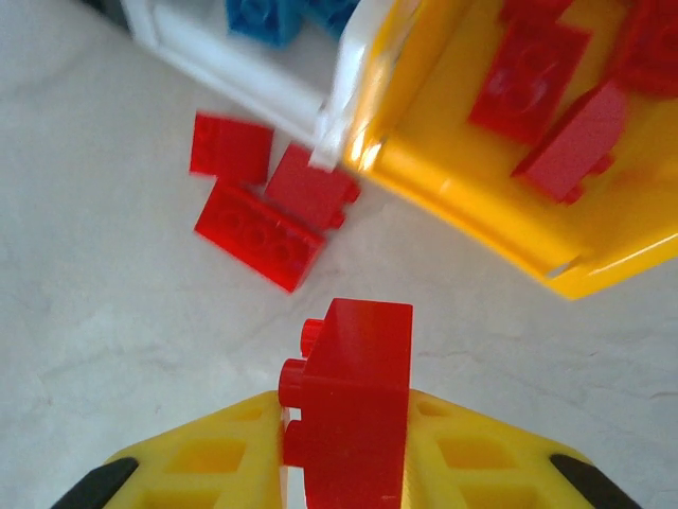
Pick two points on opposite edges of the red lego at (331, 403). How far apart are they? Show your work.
Physical size ≈ 2.5 cm
Edges: (280, 400), (407, 408)
Size in the image = √((407 - 280)² + (408 - 400)²) = 127 px
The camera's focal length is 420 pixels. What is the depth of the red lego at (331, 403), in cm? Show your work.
Distance from the camera = focal length · physical size / size in the image = 420 · 2.5 / 127 = 8.3 cm
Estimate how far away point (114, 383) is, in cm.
28.1
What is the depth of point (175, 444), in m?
0.067
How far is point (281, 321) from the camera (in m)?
0.245
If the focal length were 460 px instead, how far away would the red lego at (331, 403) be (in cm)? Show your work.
Distance from the camera = focal length · physical size / size in the image = 460 · 2.5 / 127 = 9.1 cm
